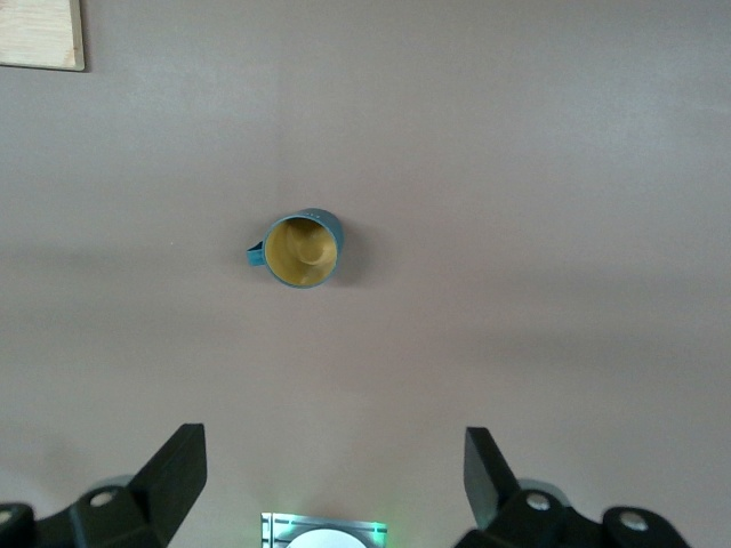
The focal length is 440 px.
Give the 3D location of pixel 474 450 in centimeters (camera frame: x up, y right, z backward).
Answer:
(-5.2, 3.2, -13.2)

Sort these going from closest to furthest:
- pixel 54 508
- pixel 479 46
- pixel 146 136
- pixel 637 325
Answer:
pixel 479 46, pixel 146 136, pixel 637 325, pixel 54 508

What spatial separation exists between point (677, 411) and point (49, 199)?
897 millimetres

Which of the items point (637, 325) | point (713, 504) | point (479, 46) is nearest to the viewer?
point (479, 46)

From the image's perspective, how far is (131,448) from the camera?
0.668 meters

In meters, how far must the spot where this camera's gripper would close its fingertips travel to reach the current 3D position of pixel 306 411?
0.499

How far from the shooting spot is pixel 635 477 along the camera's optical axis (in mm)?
641

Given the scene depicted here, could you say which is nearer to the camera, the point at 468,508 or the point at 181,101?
the point at 181,101

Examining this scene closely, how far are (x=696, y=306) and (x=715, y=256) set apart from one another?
68 millimetres

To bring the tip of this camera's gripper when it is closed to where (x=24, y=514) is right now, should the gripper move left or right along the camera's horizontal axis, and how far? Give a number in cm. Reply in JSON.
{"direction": "left", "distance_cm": 7.2}

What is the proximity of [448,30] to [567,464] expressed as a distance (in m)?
0.607

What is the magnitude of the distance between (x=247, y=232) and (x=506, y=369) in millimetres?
394

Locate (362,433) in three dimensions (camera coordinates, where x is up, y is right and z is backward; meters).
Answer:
(-0.229, -0.008, -0.643)

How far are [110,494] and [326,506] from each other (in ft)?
2.126

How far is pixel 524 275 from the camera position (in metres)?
0.570

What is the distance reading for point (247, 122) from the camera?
53.6 cm

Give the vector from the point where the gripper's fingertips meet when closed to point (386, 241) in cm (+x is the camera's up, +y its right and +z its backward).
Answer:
(10.4, 3.4, -40.3)

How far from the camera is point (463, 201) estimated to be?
1.800 feet

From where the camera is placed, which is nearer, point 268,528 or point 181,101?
point 181,101

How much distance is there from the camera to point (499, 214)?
0.551 m

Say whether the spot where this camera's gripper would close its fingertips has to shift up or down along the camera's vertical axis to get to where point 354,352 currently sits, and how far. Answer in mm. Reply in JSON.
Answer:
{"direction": "down", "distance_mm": 45}

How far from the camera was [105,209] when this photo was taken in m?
0.572

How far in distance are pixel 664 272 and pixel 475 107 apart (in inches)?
12.61

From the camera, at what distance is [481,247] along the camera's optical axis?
0.563 m

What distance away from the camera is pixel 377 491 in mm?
669

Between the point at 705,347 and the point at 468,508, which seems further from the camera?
the point at 468,508

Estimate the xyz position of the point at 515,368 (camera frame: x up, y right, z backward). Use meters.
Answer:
(-0.127, 0.202, -0.604)
